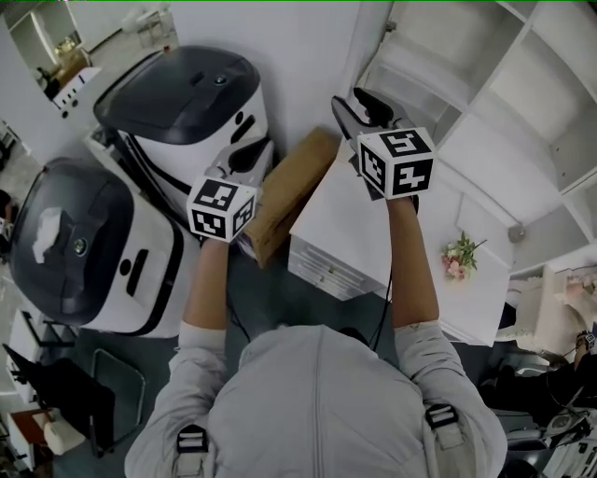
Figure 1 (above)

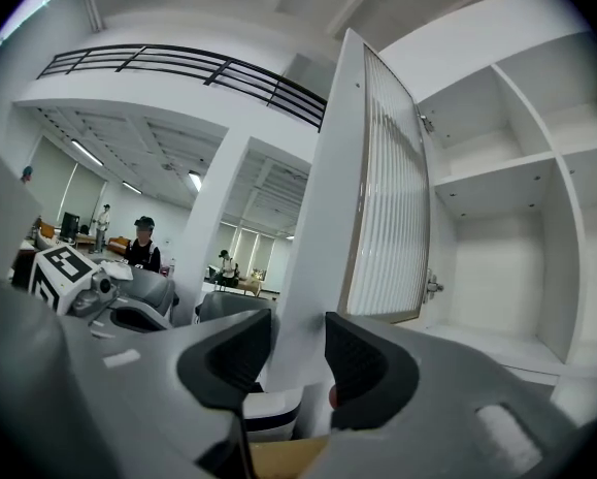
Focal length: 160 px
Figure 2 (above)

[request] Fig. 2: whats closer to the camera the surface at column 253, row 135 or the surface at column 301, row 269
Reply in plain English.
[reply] The surface at column 301, row 269, by the look of it.
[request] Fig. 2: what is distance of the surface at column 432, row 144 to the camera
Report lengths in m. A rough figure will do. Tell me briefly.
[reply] 0.3 meters from the camera.
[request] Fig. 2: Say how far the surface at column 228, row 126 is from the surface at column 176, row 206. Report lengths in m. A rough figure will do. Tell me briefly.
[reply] Looks like 4.5 meters.
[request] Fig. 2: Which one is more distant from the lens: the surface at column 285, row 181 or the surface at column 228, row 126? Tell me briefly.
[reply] Probably the surface at column 285, row 181.
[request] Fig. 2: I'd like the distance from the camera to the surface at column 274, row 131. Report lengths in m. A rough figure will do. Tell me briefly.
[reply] 1.3 meters from the camera.
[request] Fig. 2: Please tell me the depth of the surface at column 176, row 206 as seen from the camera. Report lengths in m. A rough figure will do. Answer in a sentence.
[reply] Its depth is about 4.2 meters.
